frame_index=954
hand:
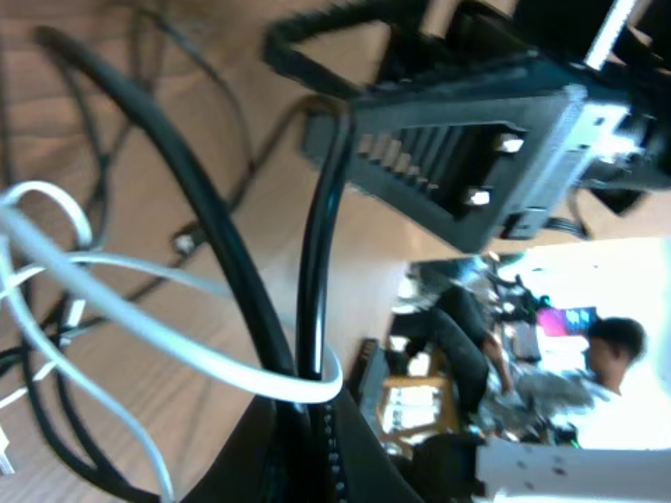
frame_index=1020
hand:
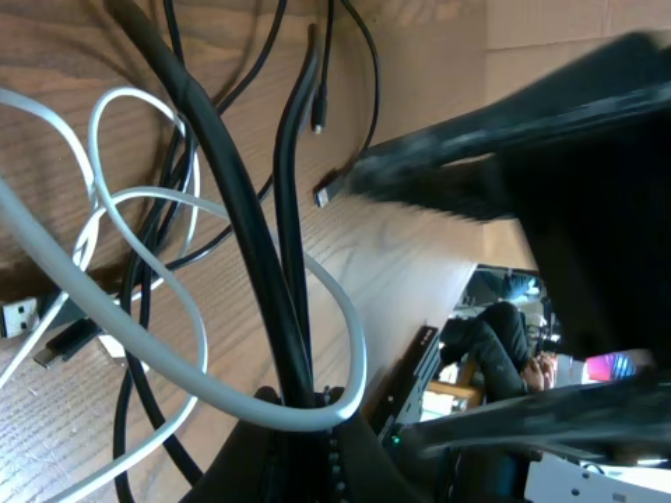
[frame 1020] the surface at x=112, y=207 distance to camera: 189 mm
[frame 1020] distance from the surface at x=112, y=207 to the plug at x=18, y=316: 56 mm
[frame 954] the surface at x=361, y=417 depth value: 78 mm
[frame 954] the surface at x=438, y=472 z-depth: 428 mm
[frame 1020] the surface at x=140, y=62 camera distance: 205 mm
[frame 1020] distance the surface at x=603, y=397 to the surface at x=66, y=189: 194 mm
